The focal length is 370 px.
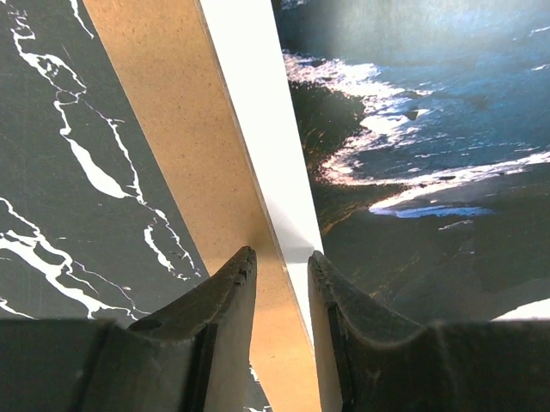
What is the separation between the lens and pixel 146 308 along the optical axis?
185mm

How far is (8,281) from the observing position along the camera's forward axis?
17.1 cm

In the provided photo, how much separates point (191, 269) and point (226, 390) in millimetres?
87

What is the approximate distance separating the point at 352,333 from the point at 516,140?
0.097 m

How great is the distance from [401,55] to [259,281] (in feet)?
0.353

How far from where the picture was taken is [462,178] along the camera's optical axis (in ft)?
0.426

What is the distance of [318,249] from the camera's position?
0.148 metres

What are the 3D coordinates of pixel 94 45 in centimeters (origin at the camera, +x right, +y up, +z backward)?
(-5.0, 4.4, -10.4)

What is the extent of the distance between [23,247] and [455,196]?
0.174 meters

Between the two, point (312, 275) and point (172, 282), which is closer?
point (312, 275)

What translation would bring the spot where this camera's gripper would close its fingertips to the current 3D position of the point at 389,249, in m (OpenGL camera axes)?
(0.046, 0.001, -0.004)

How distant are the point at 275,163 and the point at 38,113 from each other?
0.076 meters

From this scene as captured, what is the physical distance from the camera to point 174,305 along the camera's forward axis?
0.089 metres

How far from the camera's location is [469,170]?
0.128 meters

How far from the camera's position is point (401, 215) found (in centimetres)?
14.1

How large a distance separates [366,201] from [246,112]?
5.6cm

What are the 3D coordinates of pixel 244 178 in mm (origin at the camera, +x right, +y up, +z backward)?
(-10, 9, -129)

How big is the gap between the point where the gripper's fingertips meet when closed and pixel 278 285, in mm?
24

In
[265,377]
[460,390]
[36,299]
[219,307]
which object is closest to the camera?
[460,390]

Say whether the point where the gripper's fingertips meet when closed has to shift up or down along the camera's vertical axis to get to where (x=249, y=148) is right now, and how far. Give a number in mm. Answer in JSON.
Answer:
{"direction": "up", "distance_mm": 38}

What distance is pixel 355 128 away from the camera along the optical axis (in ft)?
0.385

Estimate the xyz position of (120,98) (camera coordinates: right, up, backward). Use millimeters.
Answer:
(-47, 33, -114)

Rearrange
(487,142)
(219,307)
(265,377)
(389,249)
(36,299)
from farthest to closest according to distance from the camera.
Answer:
(265,377), (36,299), (389,249), (487,142), (219,307)

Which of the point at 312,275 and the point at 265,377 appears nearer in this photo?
the point at 312,275

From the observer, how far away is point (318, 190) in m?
0.133

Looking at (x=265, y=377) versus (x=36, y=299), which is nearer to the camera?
(x=36, y=299)

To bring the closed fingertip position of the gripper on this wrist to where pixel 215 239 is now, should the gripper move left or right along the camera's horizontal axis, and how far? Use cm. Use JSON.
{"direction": "left", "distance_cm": 2.6}
